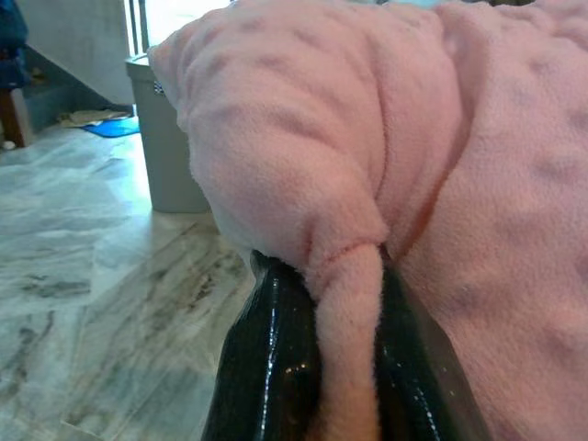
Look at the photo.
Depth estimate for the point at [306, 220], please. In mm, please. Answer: about 67 millimetres
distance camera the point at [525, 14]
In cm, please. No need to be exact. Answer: about 14 centimetres
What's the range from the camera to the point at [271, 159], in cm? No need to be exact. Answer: about 7 centimetres
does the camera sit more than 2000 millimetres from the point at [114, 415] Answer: no
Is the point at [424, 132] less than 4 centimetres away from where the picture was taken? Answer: no
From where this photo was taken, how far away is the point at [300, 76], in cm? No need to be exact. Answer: about 9 centimetres
